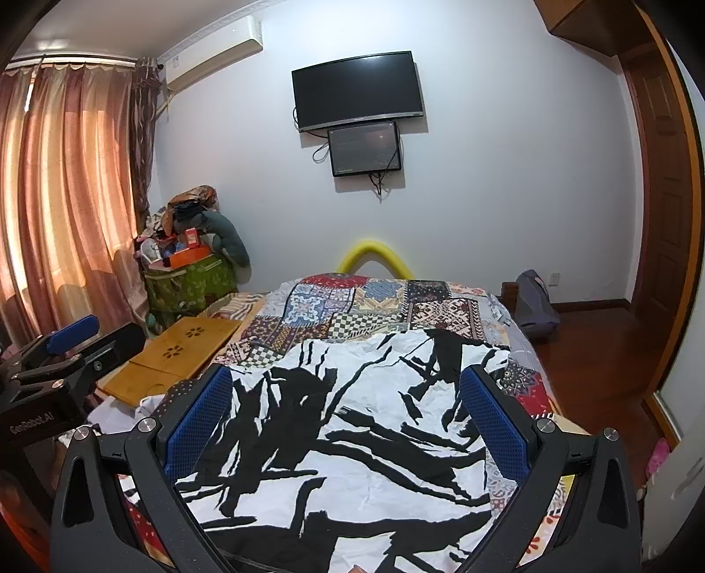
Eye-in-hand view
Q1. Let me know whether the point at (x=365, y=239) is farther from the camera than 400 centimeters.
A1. no

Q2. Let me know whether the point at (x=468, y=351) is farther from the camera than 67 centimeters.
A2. no

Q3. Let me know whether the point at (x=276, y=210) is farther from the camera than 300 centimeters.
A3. no

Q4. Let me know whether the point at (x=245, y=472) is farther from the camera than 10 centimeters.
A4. yes

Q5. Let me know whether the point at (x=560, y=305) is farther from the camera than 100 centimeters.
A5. yes

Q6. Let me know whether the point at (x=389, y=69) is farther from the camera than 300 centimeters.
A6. no

